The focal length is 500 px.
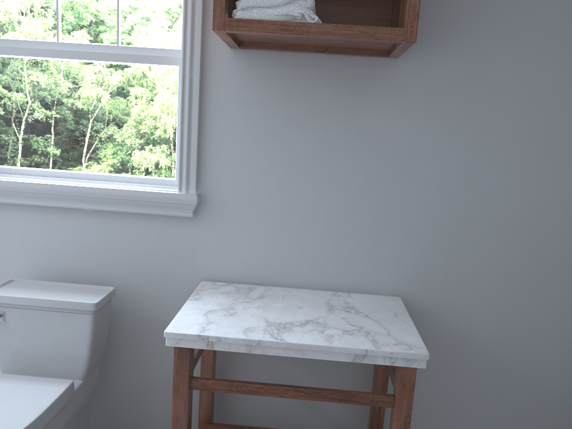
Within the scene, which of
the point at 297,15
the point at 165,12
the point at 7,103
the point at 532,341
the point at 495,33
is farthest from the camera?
the point at 165,12

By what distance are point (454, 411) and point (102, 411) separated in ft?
5.10

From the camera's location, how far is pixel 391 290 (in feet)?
6.75

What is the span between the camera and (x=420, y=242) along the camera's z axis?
2017mm

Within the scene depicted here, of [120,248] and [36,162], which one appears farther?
[36,162]

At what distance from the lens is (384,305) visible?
1.92 metres

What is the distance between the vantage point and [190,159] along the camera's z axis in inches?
78.7

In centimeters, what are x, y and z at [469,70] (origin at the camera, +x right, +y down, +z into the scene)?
(70, -55, 190)

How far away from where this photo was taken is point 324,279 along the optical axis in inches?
81.3

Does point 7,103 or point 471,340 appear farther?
point 7,103

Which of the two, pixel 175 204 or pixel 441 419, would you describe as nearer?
pixel 175 204

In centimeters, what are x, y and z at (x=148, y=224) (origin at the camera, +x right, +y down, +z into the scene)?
(-57, 4, 207)

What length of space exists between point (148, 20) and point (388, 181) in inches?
537

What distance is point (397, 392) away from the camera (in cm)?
157

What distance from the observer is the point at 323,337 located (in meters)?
1.59

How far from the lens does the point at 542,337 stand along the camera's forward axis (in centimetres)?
205

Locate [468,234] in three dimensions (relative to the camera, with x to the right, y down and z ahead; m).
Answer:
(0.74, 0.08, 2.00)

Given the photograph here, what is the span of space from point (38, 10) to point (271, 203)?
13862 mm

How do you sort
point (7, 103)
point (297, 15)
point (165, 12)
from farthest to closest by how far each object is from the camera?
point (165, 12) > point (7, 103) > point (297, 15)

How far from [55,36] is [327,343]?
1418 cm

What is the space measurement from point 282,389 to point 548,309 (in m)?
1.18

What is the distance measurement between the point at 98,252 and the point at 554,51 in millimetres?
1982

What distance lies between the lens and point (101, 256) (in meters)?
2.10
